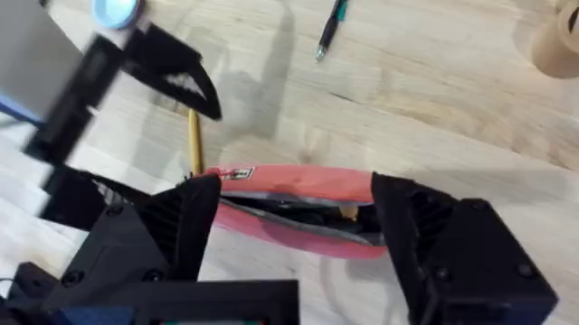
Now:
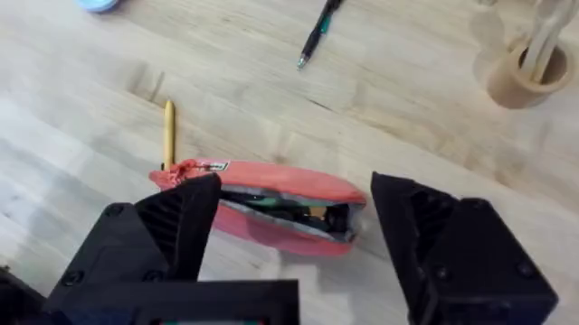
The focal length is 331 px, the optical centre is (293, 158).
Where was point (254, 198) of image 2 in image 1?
[281, 202]
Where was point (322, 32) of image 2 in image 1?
[339, 20]
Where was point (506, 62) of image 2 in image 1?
[553, 27]
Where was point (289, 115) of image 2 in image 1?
[312, 111]
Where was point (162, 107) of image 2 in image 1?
[185, 116]
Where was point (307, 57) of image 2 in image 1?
[325, 48]
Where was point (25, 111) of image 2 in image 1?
hidden
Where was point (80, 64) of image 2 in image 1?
hidden
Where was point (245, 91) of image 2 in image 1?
[265, 91]
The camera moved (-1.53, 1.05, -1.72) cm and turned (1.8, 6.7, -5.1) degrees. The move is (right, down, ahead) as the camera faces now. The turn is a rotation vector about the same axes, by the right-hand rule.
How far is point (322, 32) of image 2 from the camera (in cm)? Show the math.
Match in image 1: (339, 20)
Lens distortion: small
With the camera's turn undone = (339, 20) rotated by (-1.8, -6.7, 5.1) degrees = (311, 36)
Parallax in x = 311 − 322 = -11 px
Pixels from centre = 311 − 293 = 18 px
Depth = (focal length × move right − pixels from centre × move ahead) / parallax = (331 × (-1.53) − 18 × (-1.72)) / (-11) = (-506.43 − (-30.96)) / (-11) = -475.47 / (-11) = 43.2 cm
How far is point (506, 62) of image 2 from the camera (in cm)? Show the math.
Match in image 1: (553, 27)
Lens distortion: small
With the camera's turn undone = (553, 27) rotated by (-1.8, -6.7, 5.1) degrees = (502, 68)
Parallax in y = 68 − 62 = 6 px, too small to triangulate
Estimated depth ≈ 33.9 cm
